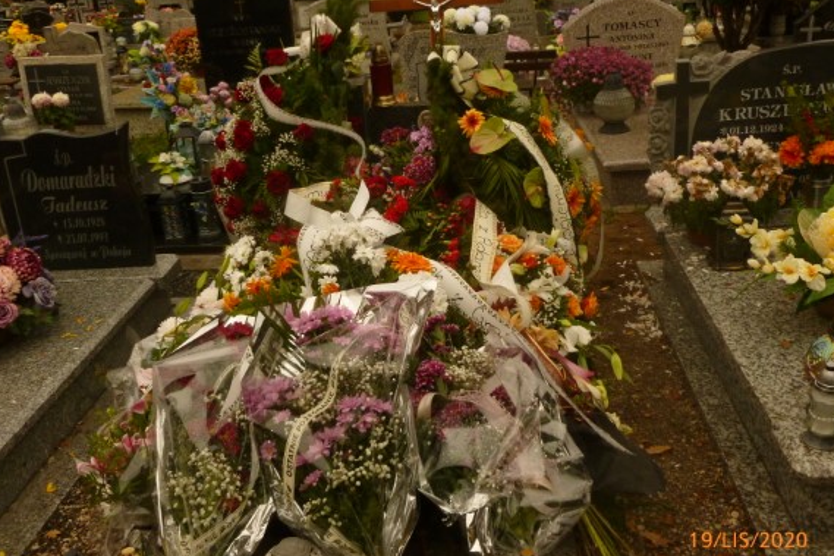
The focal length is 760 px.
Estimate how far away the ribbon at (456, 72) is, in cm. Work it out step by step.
Edges: (431, 51), (475, 96)
Actual span ≈ 25.4 cm
Apparent span = √((475 - 431)² + (96 - 51)²) = 63 px
Depth = focal length × actual span / apparent span = 760 × 25.4 / 63 = 306.4 cm
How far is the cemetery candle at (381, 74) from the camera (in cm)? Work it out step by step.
Edges: (380, 44), (383, 105)
Actual span ≈ 25.6 cm
Apparent span = √((383 - 380)² + (105 - 44)²) = 61 px
Depth = focal length × actual span / apparent span = 760 × 25.6 / 61 = 319.0 cm
